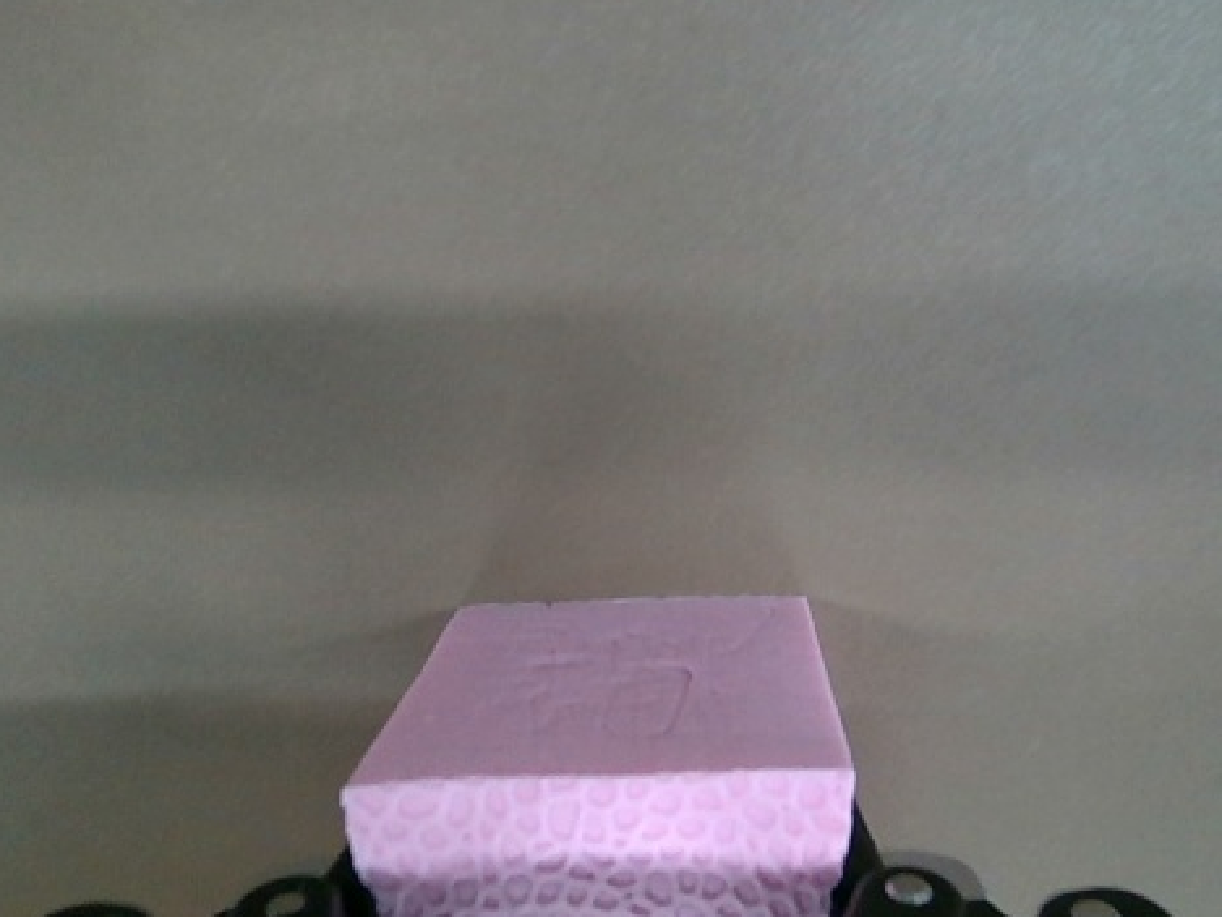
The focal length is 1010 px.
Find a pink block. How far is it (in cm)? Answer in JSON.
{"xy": [599, 803], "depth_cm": 11.3}
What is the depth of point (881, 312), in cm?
16.4
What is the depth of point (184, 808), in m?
0.183
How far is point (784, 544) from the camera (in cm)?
17.2
